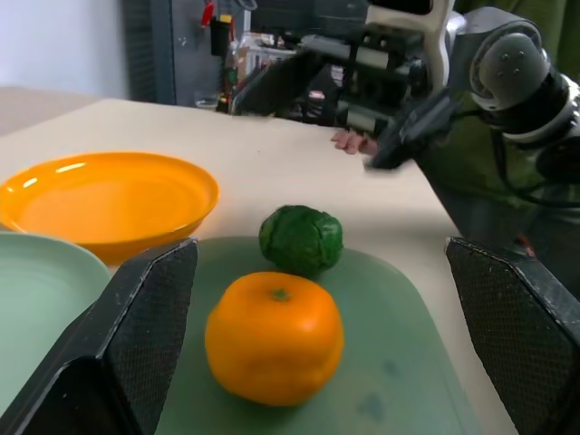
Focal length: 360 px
Estimate how far from the lens the orange at (274, 335) is.
1: 0.621 meters 2: 0.162 meters 3: 0.317 meters 4: 0.083 meters
2
So how far away from us is the spot at pixel (563, 172) in this picture?
1: 1.443 meters 2: 0.855 meters 3: 0.300 meters 4: 0.507 meters
3
Which lies at a shorter distance from the camera: the spot at pixel (241, 320) or the green ball at (301, 239)?
1: the green ball at (301, 239) 2: the spot at pixel (241, 320)
2
Which has the lower depth value, the spot at pixel (375, 72) or the spot at pixel (265, 342)?
1: the spot at pixel (265, 342) 2: the spot at pixel (375, 72)
1
What's the distance from my viewpoint to the spot at pixel (417, 420)?
1: 0.382 meters 2: 0.188 meters
2
